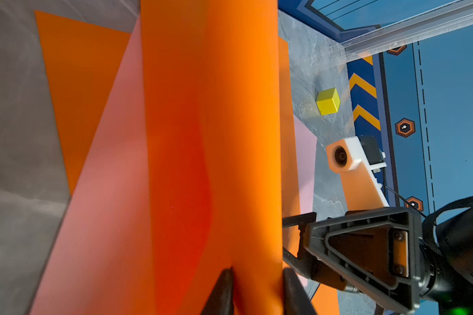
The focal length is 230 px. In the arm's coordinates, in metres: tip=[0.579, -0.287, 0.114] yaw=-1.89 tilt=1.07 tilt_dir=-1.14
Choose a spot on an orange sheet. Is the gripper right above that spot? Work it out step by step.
Orange sheet: pixel (84, 48)
Going straight down, the gripper lands at: (148, 250)
Gap right in the picture ~ -0.048 m
Gap up in the picture ~ 0.110 m
Picture right, in the arm's axes = (cos(yaw), sin(yaw)) = (cos(-1.89), sin(-1.89)) = (-0.314, -0.949)
Picture up, in the arm's axes = (-sin(yaw), cos(yaw)) = (0.949, -0.314)
Move = gap right * picture right + gap up * picture up = -0.048 * (-0.314, -0.949) + 0.110 * (0.949, -0.314) = (0.119, 0.011) m
New position = tip + move = (0.579, -0.287) + (0.119, 0.011) = (0.698, -0.276) m
Distance to move = sqrt(0.119**2 + 0.011**2) = 0.120 m
Lined up (within 0.02 m)? 0.120 >= 0.02, so no
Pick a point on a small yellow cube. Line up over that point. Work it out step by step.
Small yellow cube: pixel (328, 100)
Going straight down, the gripper lands at: (148, 250)
Gap right in the picture ~ 0.278 m
Gap up in the picture ~ 0.179 m
Picture right, in the arm's axes = (cos(yaw), sin(yaw)) = (cos(-1.89), sin(-1.89)) = (-0.314, -0.949)
Picture up, in the arm's axes = (-sin(yaw), cos(yaw)) = (0.949, -0.314)
Move = gap right * picture right + gap up * picture up = 0.278 * (-0.314, -0.949) + 0.179 * (0.949, -0.314) = (0.083, -0.320) m
New position = tip + move = (0.579, -0.287) + (0.083, -0.320) = (0.662, -0.607) m
Distance to move = sqrt(0.083**2 + (-0.320)**2) = 0.331 m
Lined up before the move (within 0.02 m)? 0.331 >= 0.02, so no
